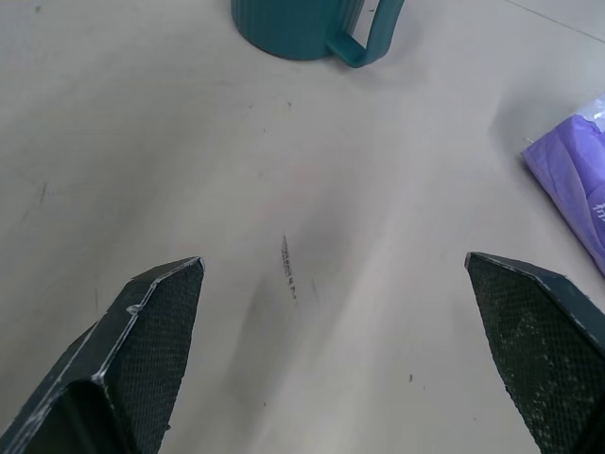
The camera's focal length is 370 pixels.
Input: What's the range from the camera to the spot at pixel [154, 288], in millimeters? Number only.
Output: 73
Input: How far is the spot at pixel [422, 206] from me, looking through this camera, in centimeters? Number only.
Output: 17.0
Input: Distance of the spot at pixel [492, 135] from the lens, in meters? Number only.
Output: 0.202
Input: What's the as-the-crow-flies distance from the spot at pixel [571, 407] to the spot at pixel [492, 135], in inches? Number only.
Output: 6.7
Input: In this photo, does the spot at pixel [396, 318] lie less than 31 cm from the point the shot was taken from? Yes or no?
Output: Yes.
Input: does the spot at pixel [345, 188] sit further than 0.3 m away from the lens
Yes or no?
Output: No.
